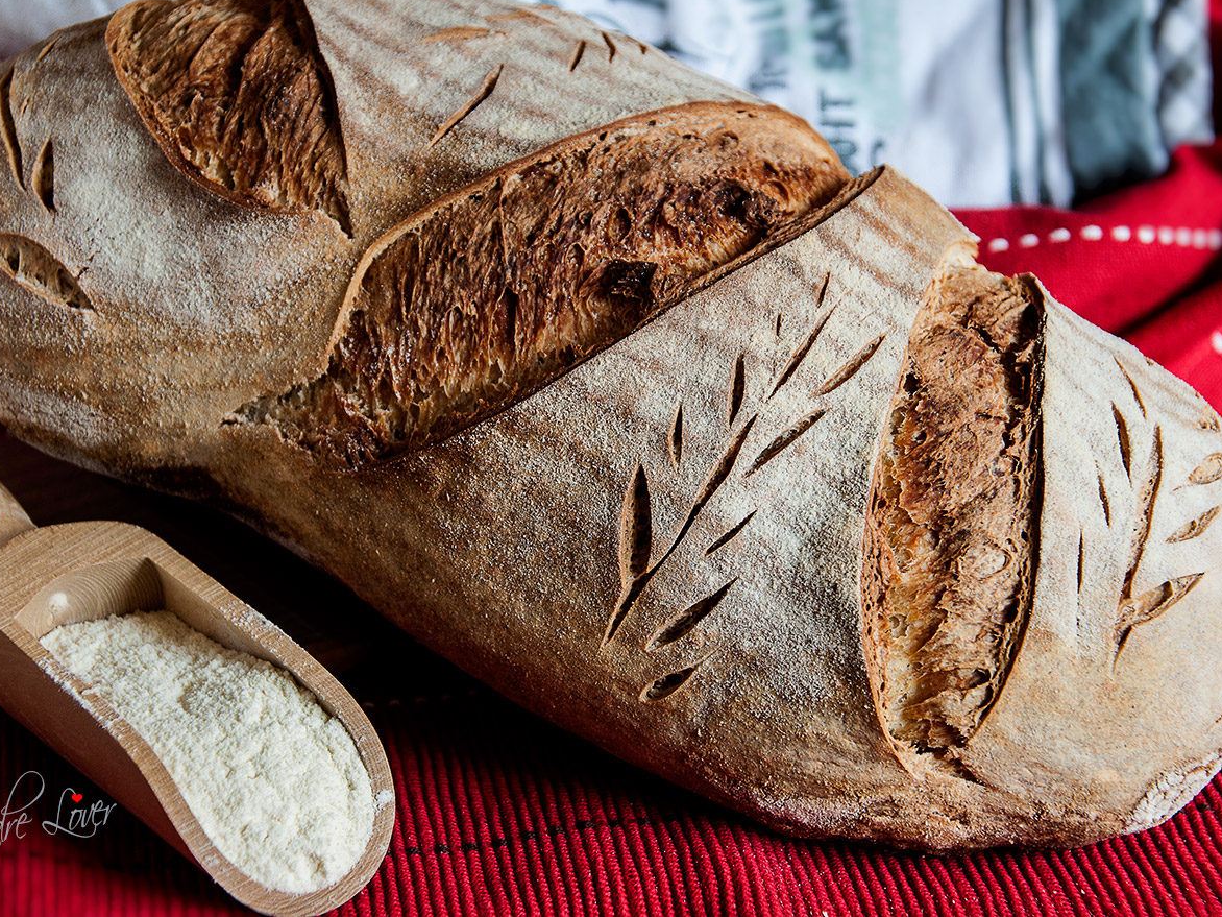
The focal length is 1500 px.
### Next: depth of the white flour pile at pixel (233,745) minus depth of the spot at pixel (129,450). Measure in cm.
Around -5.3 centimetres

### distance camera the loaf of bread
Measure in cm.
Around 32.5 centimetres

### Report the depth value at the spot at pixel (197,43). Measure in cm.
Around 37.9 centimetres

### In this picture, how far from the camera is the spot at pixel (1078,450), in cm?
Around 33.0 centimetres

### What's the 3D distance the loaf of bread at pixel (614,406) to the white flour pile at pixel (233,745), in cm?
Around 10.8 centimetres

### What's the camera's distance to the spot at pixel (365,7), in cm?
Around 37.4 centimetres

